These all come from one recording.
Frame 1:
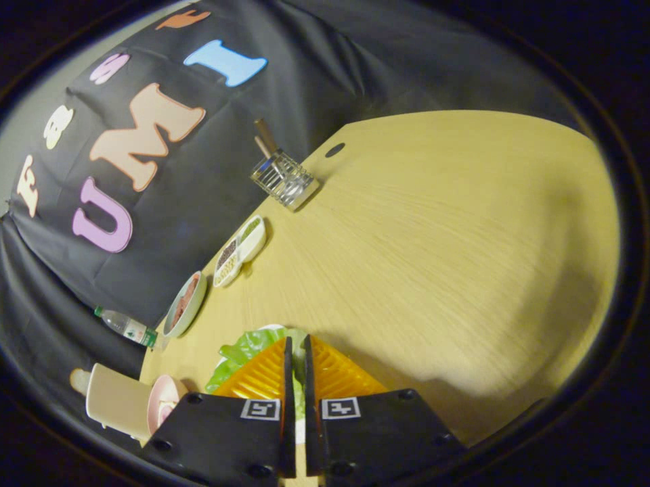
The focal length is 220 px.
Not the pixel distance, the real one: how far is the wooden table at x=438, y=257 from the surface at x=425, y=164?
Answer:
13.4 cm.
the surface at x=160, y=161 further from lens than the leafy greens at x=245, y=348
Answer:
Yes.
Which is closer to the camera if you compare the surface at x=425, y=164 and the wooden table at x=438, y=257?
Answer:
The wooden table at x=438, y=257.
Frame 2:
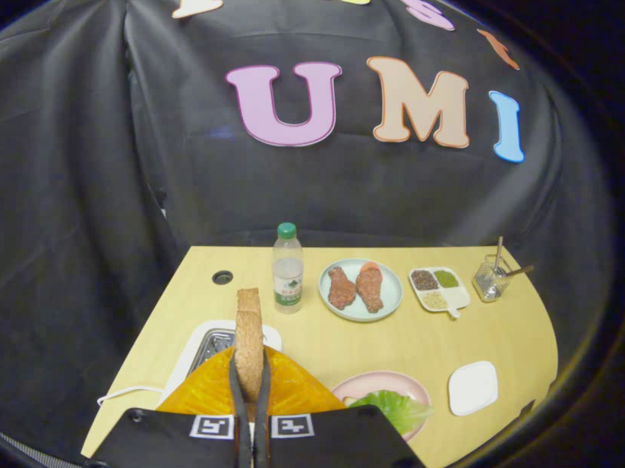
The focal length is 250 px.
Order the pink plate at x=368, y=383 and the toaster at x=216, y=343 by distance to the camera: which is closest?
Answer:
The toaster.
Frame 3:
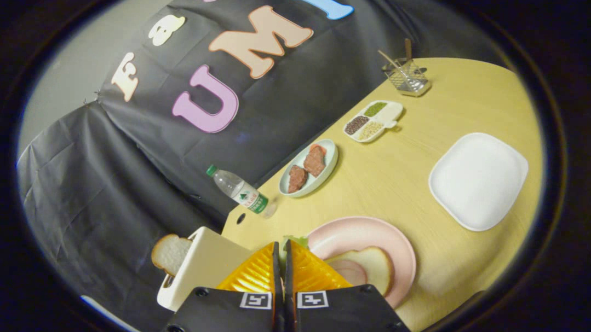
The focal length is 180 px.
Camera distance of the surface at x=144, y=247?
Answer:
49.2 cm.
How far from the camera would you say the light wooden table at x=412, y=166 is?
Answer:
25.3 cm.
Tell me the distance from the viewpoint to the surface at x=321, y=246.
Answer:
25.3 cm.
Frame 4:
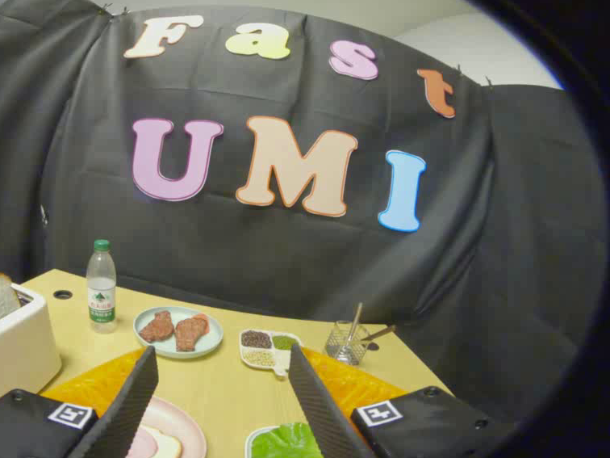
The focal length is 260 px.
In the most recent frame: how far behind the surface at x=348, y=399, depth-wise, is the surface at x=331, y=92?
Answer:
74.1 cm.
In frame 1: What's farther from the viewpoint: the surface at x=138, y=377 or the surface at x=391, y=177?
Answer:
The surface at x=138, y=377.
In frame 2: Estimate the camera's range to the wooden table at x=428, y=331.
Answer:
47.2 cm.
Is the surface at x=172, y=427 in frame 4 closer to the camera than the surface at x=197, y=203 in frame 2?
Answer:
Yes.
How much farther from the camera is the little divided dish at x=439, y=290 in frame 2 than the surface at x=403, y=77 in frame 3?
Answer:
23.1 cm.
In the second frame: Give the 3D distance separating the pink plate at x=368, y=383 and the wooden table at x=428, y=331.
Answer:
20.4 cm.
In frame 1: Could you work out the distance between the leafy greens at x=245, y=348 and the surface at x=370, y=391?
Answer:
13.8 cm.
